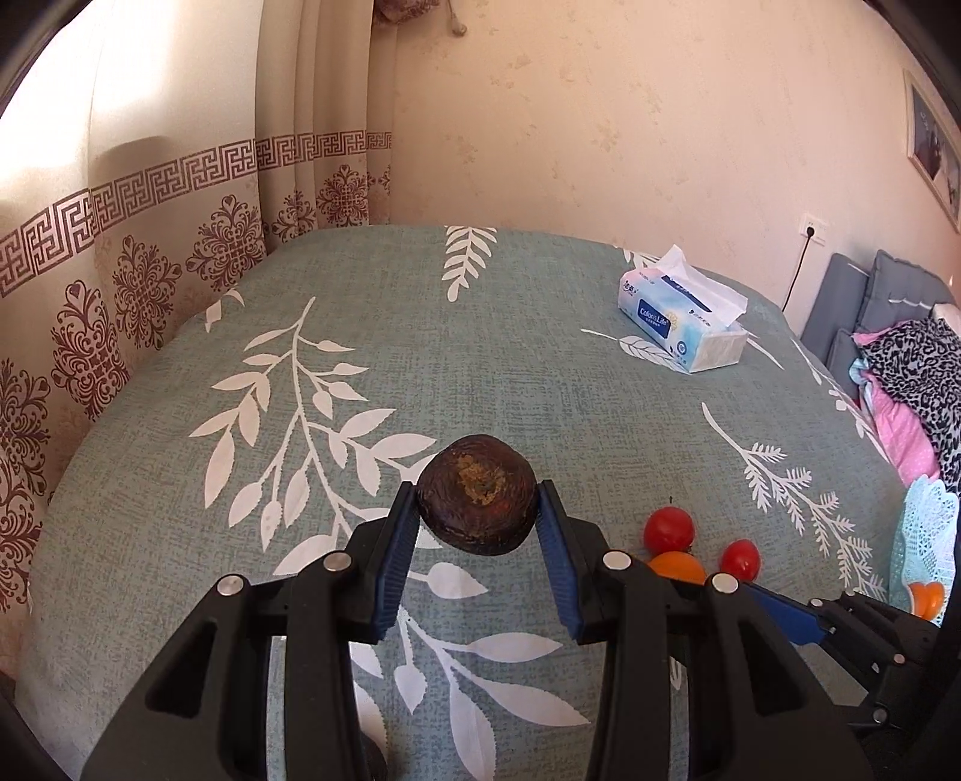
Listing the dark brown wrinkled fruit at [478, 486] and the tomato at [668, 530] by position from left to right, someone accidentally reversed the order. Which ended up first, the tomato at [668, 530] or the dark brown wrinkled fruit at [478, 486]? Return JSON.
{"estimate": "the tomato"}

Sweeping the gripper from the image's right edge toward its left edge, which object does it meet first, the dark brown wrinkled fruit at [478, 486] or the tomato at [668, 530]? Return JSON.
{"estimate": "the tomato"}

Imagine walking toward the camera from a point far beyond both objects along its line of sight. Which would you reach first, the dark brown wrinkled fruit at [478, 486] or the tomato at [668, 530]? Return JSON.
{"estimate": "the tomato"}

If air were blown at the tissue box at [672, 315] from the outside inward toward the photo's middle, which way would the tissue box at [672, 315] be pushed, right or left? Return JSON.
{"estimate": "left"}

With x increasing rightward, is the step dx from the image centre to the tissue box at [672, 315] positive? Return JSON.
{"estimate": "yes"}

